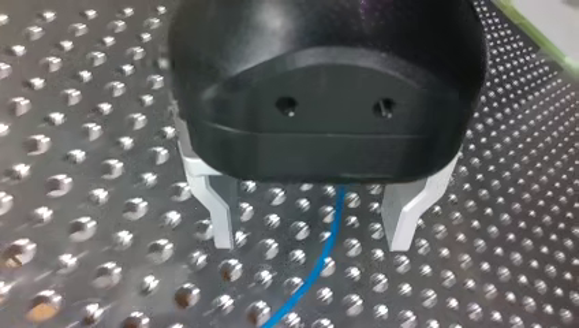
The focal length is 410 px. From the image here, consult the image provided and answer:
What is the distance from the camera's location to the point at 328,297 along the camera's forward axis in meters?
0.223

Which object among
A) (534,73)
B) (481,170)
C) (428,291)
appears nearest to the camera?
(428,291)

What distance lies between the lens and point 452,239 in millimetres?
273

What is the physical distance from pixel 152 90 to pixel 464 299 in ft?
0.741

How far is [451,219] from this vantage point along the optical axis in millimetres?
281

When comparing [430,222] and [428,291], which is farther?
[430,222]

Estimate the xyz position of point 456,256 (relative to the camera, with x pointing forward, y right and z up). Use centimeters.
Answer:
(26.7, 10.4, -5.1)

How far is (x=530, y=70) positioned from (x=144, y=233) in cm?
40.4

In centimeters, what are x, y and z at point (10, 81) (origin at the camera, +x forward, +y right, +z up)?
(21.6, -14.8, 5.0)

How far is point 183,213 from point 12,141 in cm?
8.8

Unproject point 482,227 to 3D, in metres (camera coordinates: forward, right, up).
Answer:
(0.288, 0.130, -0.035)

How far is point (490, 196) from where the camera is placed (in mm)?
308

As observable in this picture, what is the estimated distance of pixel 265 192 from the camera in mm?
241

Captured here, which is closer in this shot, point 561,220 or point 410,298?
point 410,298

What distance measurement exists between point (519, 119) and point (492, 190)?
4.04 inches

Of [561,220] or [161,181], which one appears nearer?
[161,181]

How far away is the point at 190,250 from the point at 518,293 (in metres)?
0.212

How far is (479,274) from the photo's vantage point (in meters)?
0.268

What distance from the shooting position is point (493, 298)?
26.2 centimetres

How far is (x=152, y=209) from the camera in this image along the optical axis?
0.697 feet

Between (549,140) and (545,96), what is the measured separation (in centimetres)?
6.0

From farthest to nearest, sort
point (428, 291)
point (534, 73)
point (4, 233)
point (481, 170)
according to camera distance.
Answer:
point (534, 73) > point (481, 170) > point (428, 291) > point (4, 233)

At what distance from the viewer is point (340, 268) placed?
0.234 metres
